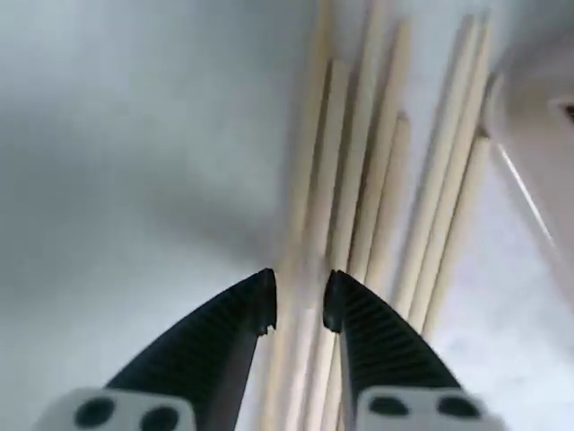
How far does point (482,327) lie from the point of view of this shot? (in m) 0.159 m
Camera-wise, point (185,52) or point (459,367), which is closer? point (185,52)
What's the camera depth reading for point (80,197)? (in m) 0.135 m
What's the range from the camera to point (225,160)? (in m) 0.138 m
